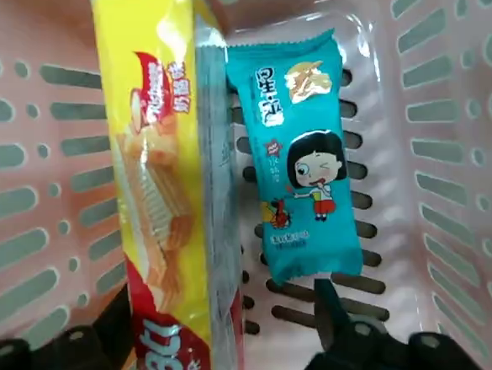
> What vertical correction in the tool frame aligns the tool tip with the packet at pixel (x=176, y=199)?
Up: 5.1 cm
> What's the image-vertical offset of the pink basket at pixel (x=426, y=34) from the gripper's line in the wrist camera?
Up: 11.2 cm
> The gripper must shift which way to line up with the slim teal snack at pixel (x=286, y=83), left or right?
Right
